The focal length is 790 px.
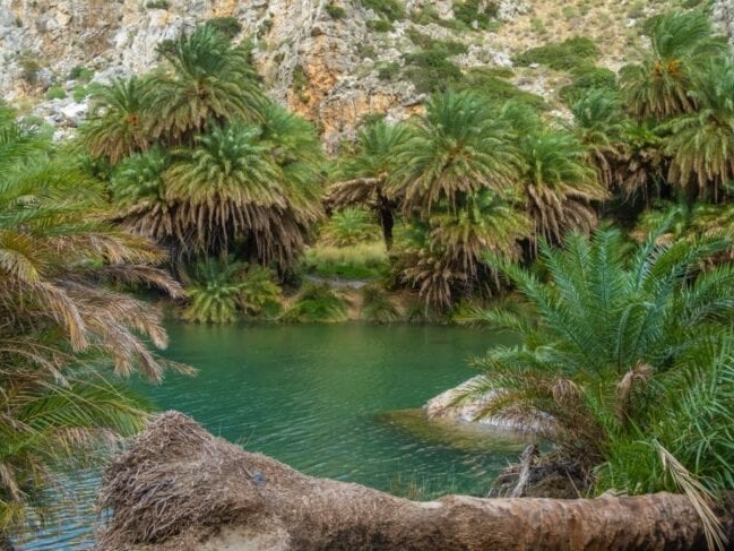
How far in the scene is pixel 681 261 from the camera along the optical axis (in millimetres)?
7945

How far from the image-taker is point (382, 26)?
53.0 metres

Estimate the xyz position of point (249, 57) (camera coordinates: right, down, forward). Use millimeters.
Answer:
(-7969, -14791, 53384)

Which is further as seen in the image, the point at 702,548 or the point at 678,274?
the point at 678,274

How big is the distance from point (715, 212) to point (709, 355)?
76.5 feet

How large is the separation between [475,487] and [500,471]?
27.5 inches

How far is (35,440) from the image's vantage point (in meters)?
6.96

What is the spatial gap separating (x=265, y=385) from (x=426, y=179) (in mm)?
12408

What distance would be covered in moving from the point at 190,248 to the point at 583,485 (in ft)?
79.8

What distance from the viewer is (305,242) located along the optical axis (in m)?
33.0

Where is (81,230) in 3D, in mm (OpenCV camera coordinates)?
(-2930, -465, 8109)

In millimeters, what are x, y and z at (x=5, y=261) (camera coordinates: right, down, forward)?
(-3060, -115, 6672)

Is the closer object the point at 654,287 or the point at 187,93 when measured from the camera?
the point at 654,287

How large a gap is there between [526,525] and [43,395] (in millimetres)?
4678

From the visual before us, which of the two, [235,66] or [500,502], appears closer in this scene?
[500,502]

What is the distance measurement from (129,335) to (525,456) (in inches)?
170

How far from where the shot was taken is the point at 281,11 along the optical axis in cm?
5453

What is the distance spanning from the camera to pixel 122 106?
31706 mm

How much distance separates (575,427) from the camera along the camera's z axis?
840 centimetres

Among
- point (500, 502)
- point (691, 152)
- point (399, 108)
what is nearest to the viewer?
point (500, 502)

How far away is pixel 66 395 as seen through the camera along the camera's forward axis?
7.42 meters

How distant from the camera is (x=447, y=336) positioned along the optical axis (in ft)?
85.2

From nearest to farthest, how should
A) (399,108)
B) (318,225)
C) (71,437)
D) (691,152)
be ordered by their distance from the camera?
(71,437), (691,152), (318,225), (399,108)
